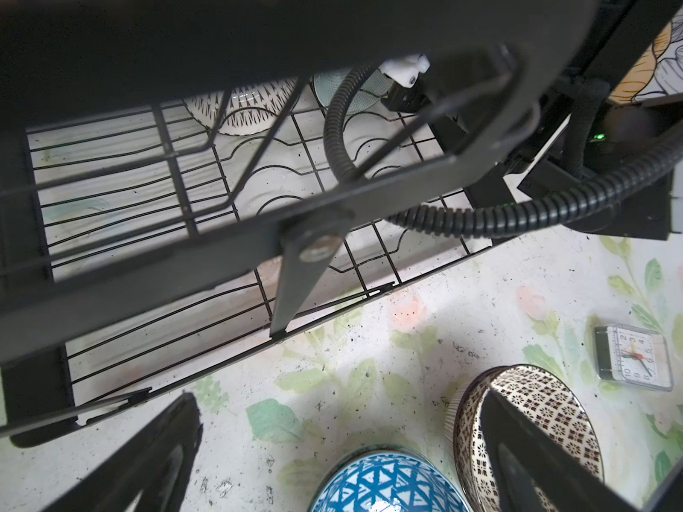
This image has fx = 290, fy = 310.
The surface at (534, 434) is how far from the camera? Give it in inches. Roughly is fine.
around 3 in

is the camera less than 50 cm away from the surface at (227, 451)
yep

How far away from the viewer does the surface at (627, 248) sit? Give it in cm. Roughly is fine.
around 40 cm

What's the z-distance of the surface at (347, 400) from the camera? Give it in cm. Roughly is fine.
around 27 cm

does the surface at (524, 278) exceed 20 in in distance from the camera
nope

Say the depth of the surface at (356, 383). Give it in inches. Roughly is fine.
around 11 in

